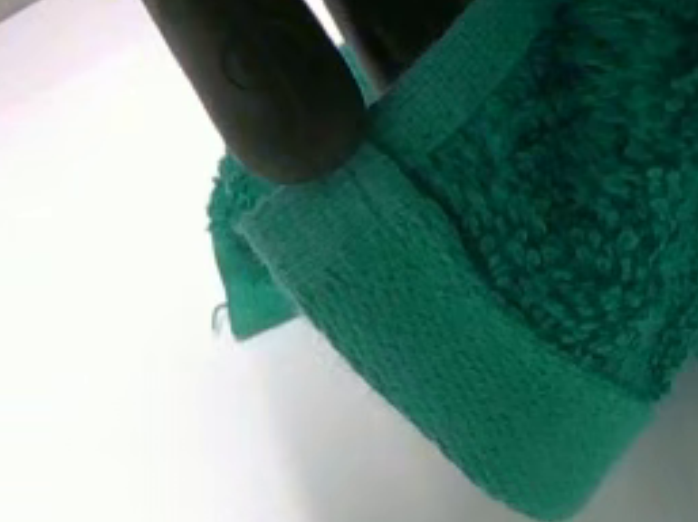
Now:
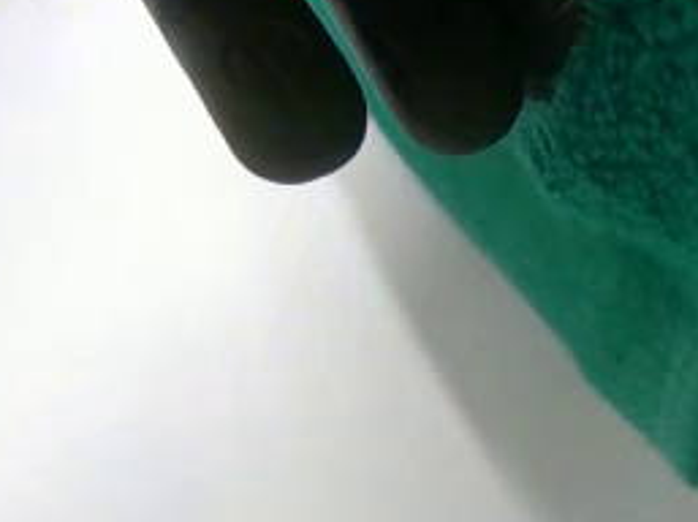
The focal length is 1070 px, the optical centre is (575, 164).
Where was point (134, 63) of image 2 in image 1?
[7, 397]
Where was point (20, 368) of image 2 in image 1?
out of view
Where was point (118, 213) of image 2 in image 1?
out of view
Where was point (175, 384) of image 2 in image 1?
out of view
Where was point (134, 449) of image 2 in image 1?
out of view
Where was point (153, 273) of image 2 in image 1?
out of view
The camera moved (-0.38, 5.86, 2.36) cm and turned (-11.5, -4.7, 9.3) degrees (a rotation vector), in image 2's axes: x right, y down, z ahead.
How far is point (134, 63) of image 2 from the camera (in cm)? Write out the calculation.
In image 1: (7, 397)
Lens distortion: small
With the camera's turn undone = (7, 397) rotated by (11.5, 4.7, -9.3) degrees = (154, 250)
Shift in y = 250 - 63 = 187 px
Pixels from centre = 250 - 164 = 86 px
Depth = (focal length * move down - pixels from centre * move ahead) / shift = (1070 * 5.86 - 86 * 2.36) / 187 = (6270.2 - 202.96) / 187 = 6067.24 / 187 = 32.4 cm
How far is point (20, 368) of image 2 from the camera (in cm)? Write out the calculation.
In image 1: out of view, so can't triangulate
Depth ≈ 26.5 cm
